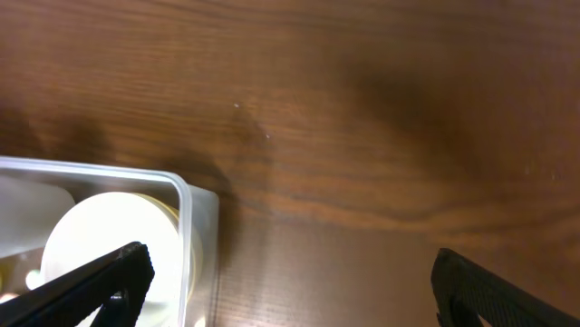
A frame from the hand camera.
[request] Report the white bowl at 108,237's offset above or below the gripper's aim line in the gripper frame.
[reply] 8 cm down
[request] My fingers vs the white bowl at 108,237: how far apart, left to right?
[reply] 14 cm left
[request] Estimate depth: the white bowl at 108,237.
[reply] 23 cm
